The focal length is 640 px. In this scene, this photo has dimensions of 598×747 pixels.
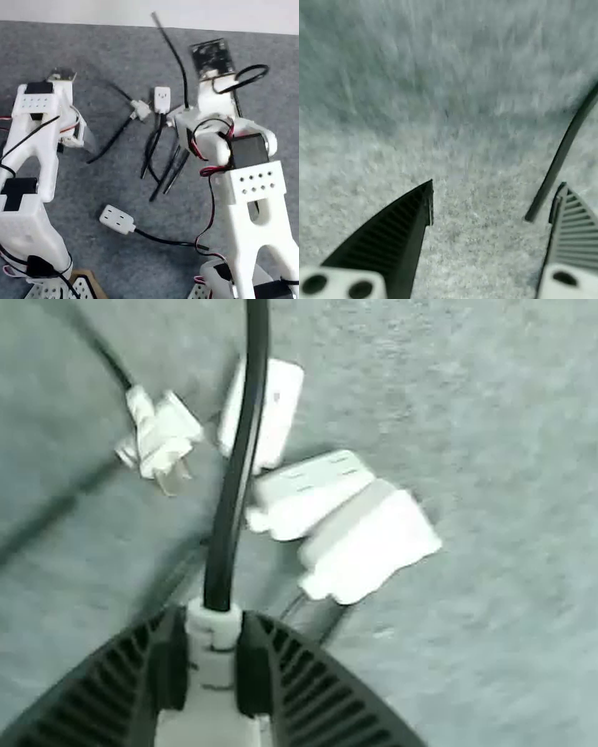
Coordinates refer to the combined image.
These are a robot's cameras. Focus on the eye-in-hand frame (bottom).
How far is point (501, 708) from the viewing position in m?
0.284

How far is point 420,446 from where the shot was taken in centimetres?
31.5

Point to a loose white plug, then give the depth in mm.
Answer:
(163, 432), 301 mm

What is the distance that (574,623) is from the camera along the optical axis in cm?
29.8

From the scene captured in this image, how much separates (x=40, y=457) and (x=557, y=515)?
0.243 m

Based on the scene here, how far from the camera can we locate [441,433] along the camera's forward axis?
0.318 m

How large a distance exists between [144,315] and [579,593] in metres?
0.246

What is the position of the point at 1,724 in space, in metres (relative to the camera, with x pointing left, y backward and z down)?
(0.122, -0.263, 0.083)

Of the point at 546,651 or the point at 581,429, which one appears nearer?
the point at 546,651

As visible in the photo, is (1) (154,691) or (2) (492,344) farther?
(2) (492,344)

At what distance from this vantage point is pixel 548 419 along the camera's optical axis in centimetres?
32.7

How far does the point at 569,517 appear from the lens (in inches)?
12.30

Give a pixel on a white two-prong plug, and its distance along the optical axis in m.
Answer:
(210, 742), 0.121 m

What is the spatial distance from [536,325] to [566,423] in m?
0.057

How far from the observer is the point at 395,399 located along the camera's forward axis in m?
0.320

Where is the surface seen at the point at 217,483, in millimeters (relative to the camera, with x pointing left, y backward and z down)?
(38, -298, -18)

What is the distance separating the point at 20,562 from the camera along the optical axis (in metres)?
0.279

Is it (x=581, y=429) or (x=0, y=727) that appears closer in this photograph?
(x=0, y=727)

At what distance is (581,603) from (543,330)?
0.144 m
